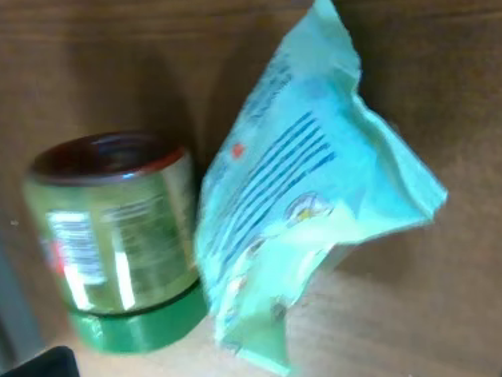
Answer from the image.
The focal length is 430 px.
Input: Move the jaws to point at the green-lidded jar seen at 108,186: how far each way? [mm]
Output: Left 64 millimeters and up 15 millimeters.
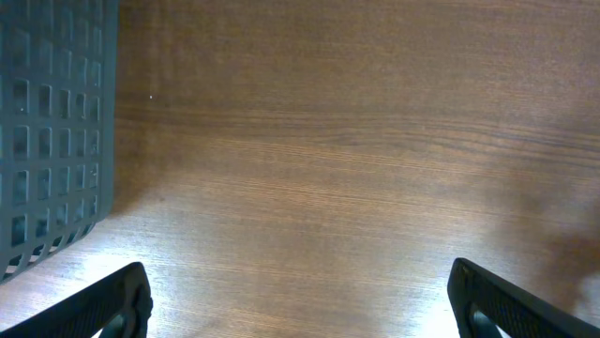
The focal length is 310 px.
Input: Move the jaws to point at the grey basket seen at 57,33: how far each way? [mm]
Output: Left 217 millimeters and up 63 millimeters.
